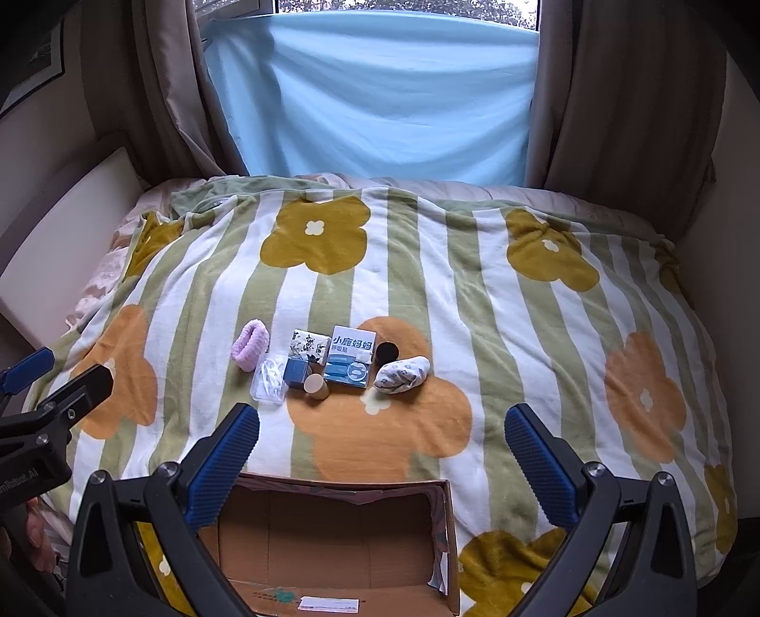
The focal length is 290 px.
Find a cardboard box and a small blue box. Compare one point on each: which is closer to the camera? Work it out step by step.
Cardboard box: pixel (291, 545), depth ≈ 28.8 cm
Small blue box: pixel (297, 369), depth ≈ 42.2 cm
Depths: 28.8 < 42.2
Closer: cardboard box
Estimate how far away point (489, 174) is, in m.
0.87
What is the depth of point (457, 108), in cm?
71.8
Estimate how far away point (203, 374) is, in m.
0.42
